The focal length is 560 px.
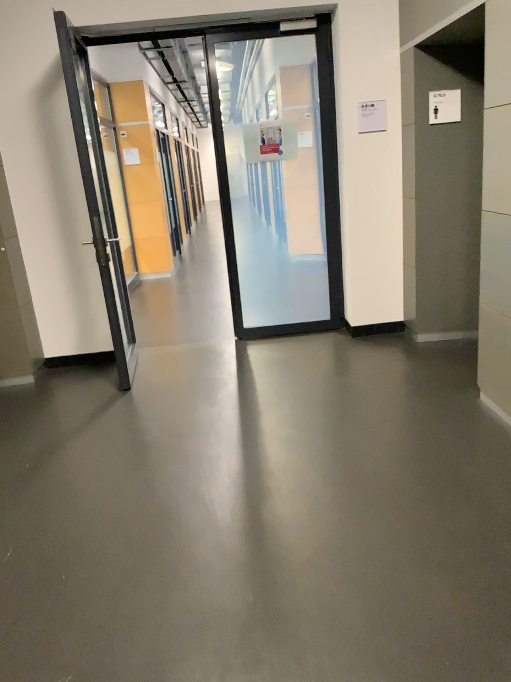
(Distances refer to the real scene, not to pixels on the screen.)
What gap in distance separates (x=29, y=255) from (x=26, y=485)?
208cm

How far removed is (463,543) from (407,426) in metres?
1.00

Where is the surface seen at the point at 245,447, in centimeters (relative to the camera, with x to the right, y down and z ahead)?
(-5, 61, 303)

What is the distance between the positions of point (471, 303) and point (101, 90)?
3.21 meters

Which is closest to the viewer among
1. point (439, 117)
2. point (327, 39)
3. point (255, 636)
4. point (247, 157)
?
point (255, 636)

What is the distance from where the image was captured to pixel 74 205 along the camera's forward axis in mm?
4250

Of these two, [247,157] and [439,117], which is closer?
[439,117]

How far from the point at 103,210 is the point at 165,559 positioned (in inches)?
93.5

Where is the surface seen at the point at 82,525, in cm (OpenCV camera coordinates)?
(-75, 84, 248)

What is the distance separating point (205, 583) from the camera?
2.06 meters

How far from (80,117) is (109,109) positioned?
0.53 metres

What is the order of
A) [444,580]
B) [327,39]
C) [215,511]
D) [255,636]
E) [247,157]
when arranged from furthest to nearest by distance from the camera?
[247,157]
[327,39]
[215,511]
[444,580]
[255,636]

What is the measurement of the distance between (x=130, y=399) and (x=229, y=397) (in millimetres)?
680

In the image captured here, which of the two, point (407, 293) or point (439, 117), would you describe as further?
point (407, 293)

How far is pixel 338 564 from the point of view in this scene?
209 centimetres

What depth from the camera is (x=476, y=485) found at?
8.16ft

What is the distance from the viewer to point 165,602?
1.99 metres

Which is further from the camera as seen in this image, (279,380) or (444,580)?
(279,380)

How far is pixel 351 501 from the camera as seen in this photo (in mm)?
2465

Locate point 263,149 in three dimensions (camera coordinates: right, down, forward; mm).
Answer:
(72, -1456, 4461)

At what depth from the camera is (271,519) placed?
2393 mm

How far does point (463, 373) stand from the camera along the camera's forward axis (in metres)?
3.76

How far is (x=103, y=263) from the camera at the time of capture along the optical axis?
3.73 metres
